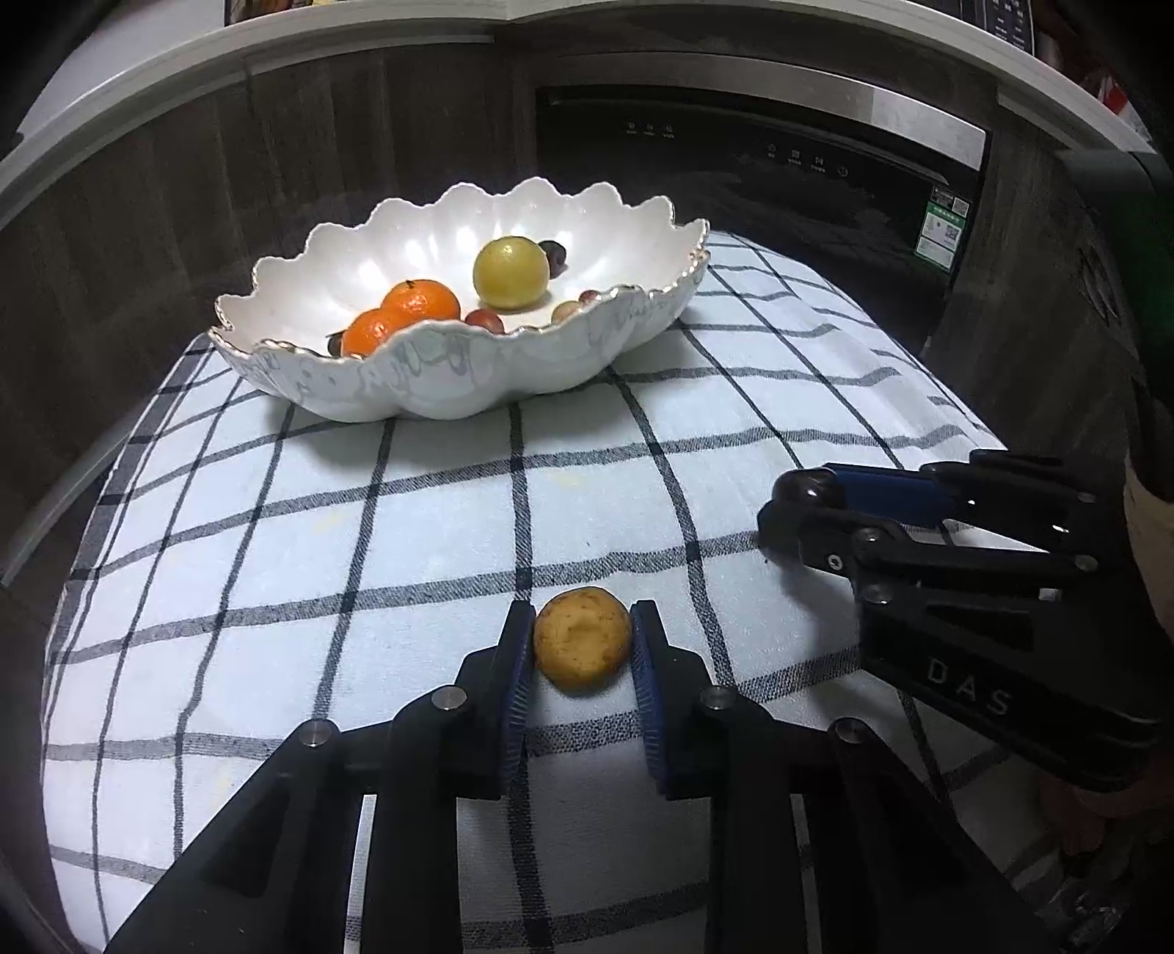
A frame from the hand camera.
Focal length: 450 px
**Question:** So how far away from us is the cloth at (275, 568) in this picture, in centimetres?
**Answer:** 14.7cm.

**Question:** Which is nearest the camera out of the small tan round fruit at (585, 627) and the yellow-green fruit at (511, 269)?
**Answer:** The small tan round fruit.

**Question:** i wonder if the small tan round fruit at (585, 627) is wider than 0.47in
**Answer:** Yes.

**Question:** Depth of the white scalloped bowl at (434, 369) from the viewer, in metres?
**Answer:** 0.139m.

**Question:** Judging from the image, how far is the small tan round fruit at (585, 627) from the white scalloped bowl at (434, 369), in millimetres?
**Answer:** 95mm.

